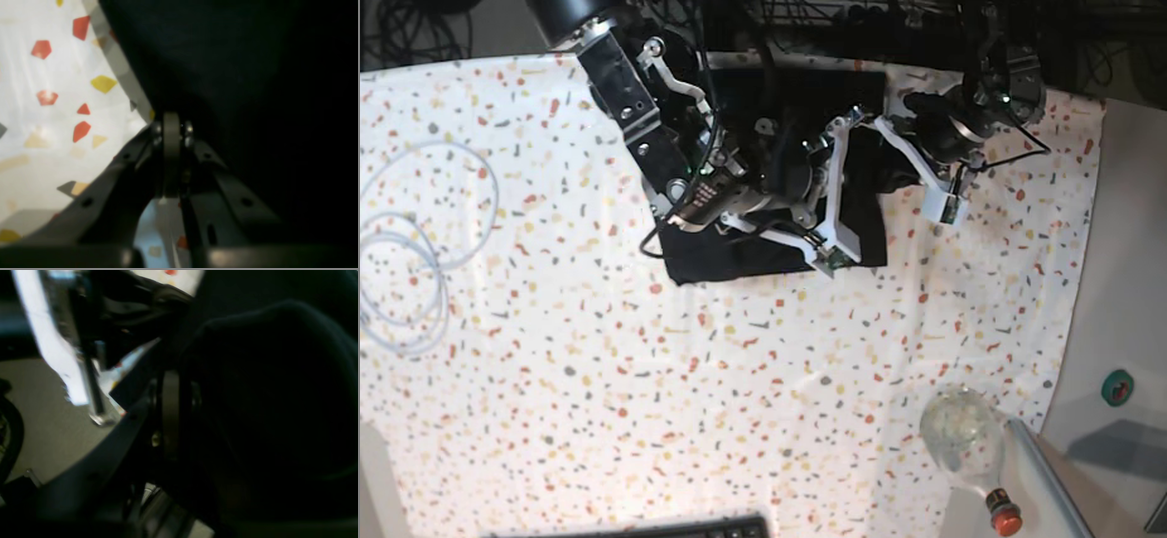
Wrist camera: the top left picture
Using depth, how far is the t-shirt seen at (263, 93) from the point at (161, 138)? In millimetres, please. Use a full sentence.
The actual distance between the t-shirt seen at (263, 93) and the point at (161, 138) is close to 84 mm.
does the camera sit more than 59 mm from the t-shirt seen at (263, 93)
Yes
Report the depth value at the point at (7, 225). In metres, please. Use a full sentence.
The camera sees the point at (7, 225) at a depth of 0.095 m.
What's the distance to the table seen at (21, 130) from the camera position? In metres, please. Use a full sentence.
Measured from the camera, the table seen at (21, 130) is 0.099 m away.
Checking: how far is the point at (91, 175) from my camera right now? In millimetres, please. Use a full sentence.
Along the camera's viewing axis, the point at (91, 175) is 110 mm out.
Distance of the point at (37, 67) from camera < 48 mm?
No
